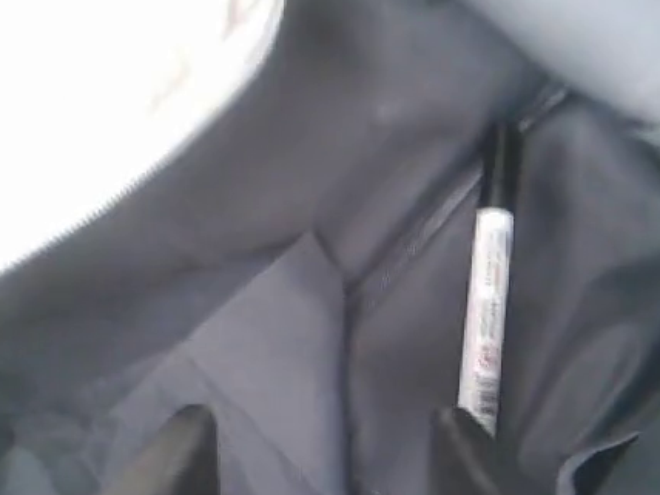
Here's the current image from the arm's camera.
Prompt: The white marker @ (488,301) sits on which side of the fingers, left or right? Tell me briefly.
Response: My answer: right.

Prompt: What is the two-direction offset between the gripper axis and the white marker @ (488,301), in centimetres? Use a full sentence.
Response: Move the gripper 5.6 cm to the right and 3.1 cm down.

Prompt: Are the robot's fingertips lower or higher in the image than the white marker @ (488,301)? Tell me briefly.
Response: The robot's fingertips are lower in the image.

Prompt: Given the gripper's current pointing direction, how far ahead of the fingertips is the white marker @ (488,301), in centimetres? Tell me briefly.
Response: Estimated 13.2 cm.

